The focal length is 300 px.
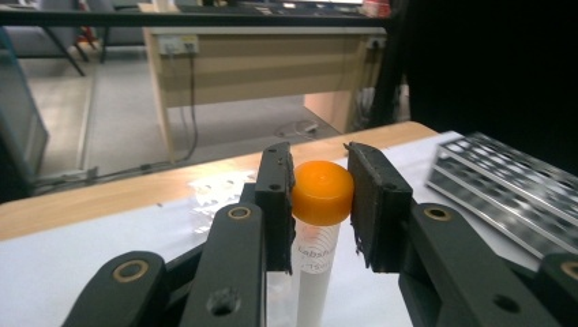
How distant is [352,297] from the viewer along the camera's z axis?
0.944 feet

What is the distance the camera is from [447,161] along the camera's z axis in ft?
1.43

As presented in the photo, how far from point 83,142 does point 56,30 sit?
1.60m

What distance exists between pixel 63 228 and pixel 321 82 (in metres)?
1.58

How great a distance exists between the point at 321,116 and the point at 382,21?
0.96 metres

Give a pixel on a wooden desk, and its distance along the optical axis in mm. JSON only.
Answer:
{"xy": [261, 61], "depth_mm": 1537}

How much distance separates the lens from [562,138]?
3.054 feet

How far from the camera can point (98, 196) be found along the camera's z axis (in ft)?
1.34

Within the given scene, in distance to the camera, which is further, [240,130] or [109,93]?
[109,93]

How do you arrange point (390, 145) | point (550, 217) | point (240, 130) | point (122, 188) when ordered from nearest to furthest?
1. point (550, 217)
2. point (122, 188)
3. point (390, 145)
4. point (240, 130)

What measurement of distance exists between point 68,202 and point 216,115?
6.150 feet

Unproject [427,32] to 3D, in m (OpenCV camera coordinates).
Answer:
(0.632, -0.601, 1.340)

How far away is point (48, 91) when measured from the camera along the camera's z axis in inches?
92.32

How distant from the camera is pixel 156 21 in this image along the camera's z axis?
3.078 feet

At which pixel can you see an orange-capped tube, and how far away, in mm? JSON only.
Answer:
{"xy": [321, 205], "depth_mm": 93}

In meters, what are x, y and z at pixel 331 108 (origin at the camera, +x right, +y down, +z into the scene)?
(0.309, -0.395, 2.115)

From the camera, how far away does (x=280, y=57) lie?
1569 mm

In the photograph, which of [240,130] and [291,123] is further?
[291,123]

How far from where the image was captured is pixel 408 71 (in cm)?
150.4
